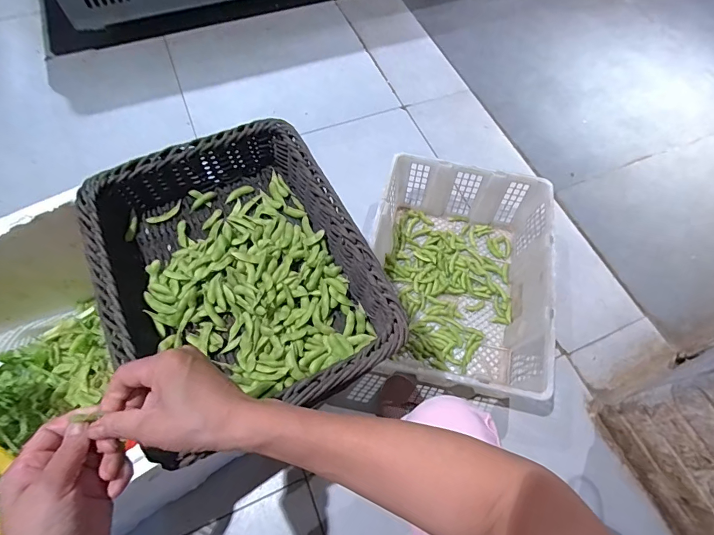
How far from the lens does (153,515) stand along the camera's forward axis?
0.70m

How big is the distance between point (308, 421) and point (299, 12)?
4.993 ft

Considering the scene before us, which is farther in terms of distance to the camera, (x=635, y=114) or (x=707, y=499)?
(x=635, y=114)

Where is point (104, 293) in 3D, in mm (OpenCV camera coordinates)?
(-283, 29, 475)

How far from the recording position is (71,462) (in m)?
0.31

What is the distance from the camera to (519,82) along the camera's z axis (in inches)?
48.73

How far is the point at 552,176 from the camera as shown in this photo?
3.526 feet

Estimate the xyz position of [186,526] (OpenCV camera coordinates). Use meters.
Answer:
(-0.299, 0.458, 0.735)

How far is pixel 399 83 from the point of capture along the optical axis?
4.053 ft

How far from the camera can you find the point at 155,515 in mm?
700

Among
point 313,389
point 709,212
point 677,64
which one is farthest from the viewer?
point 677,64

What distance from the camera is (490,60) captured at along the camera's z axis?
1.28m

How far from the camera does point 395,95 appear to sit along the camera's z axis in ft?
3.98

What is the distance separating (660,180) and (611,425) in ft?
2.35

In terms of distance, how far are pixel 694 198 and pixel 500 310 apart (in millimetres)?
674

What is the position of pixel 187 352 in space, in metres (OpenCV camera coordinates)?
(-0.133, 0.067, 0.329)

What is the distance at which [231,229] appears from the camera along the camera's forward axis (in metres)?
0.59

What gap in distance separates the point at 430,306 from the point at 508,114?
67.2cm

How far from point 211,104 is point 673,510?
1.43 metres

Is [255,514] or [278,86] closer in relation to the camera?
[255,514]

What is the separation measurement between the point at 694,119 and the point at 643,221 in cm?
45.5

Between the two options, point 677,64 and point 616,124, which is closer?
point 616,124

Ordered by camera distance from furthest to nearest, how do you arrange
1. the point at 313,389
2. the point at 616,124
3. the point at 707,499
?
the point at 616,124, the point at 707,499, the point at 313,389
